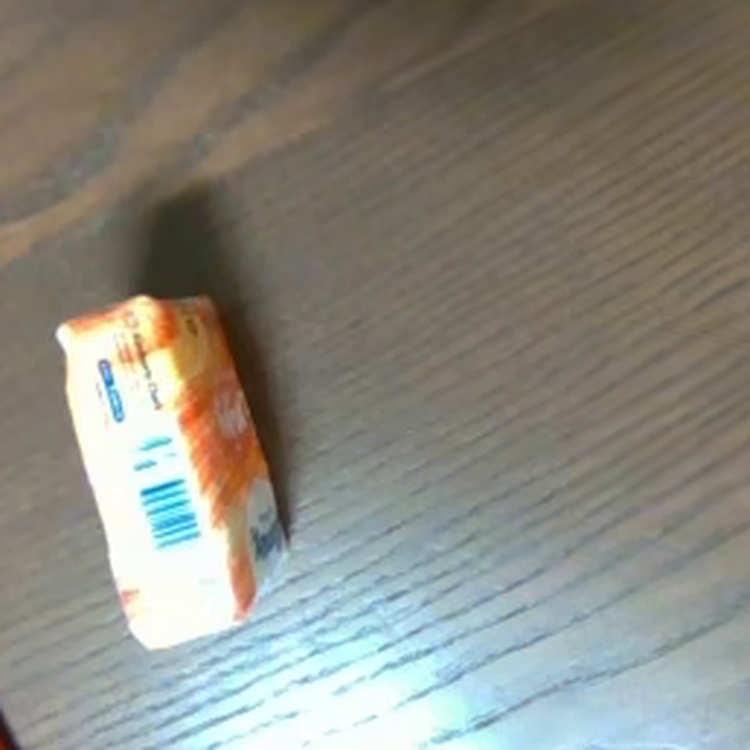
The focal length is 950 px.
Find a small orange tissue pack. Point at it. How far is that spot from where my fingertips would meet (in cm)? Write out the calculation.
Where the fingertips would meet: pixel (373, 627), depth ≈ 9.5 cm
Small orange tissue pack: pixel (172, 457), depth ≈ 20.4 cm
Forward = object depth − fingertip depth = 20.4 − 9.5 = 10.9 cm
Right of the fingertips ≈ -4.3 cm
Down from the fingertips ≈ 0.3 cm
Straight-line distance = √(forward² + right² + down²) = √(10.9² + (-4.3)² + 0.3²) = 11.7 cm
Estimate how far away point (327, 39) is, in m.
0.256
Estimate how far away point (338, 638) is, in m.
0.253
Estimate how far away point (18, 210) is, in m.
0.263
